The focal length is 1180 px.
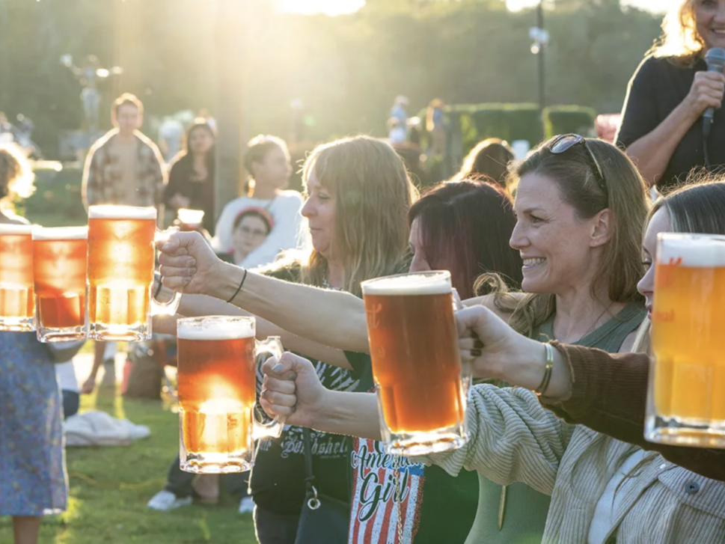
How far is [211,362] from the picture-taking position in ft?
7.65

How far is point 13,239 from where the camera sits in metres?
2.94

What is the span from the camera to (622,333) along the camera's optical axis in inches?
111

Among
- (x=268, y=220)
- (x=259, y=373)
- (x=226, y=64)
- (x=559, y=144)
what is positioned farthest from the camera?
(x=226, y=64)

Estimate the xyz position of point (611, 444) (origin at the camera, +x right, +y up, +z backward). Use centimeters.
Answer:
(54, -37, -253)

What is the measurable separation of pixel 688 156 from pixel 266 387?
88.6 inches

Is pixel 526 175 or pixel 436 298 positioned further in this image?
pixel 526 175

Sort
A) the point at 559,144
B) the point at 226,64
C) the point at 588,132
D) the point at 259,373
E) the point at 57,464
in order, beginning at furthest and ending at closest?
1. the point at 588,132
2. the point at 226,64
3. the point at 57,464
4. the point at 259,373
5. the point at 559,144

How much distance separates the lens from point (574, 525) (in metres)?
2.48

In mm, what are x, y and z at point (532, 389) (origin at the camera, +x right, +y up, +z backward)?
(274, -190, -1897)

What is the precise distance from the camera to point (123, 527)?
6.74 metres

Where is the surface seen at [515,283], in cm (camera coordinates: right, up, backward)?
(46, -4, -355)

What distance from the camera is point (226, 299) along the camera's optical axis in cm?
276

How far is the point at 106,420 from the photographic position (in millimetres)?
8645

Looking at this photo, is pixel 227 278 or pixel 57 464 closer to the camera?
pixel 227 278

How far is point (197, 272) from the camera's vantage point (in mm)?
2716

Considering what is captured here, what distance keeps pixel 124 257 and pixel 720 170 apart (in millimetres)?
2380

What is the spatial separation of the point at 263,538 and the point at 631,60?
5826 cm

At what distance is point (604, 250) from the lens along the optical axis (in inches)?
116

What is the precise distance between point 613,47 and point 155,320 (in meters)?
59.8

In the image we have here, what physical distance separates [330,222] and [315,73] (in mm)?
58665

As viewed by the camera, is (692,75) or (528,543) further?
(692,75)

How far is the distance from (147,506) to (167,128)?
44.0 ft
